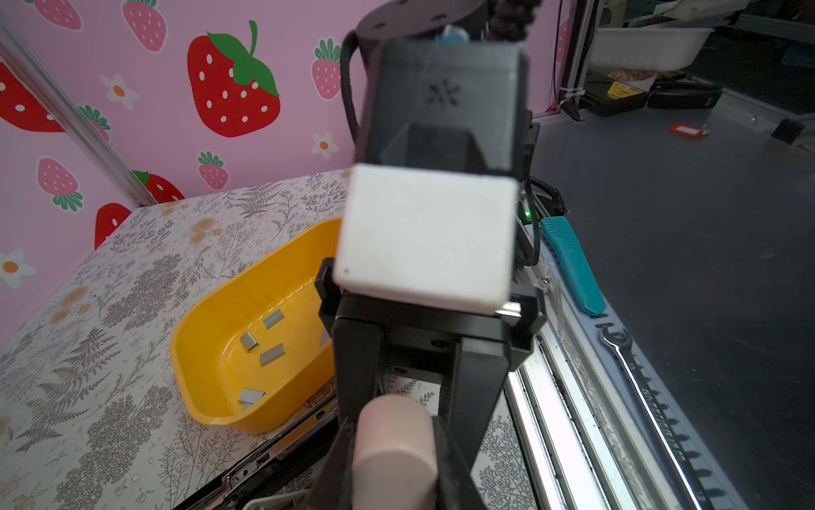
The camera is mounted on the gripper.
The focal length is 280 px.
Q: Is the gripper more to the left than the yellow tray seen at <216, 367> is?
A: Nope
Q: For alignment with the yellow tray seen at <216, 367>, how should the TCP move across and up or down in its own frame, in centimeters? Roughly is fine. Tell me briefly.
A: You'd move 21 centimeters to the left and 16 centimeters down.
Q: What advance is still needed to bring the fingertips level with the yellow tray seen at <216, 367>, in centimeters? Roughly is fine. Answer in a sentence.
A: The approach-axis offset between the TCP and the yellow tray seen at <216, 367> is 19 centimeters.
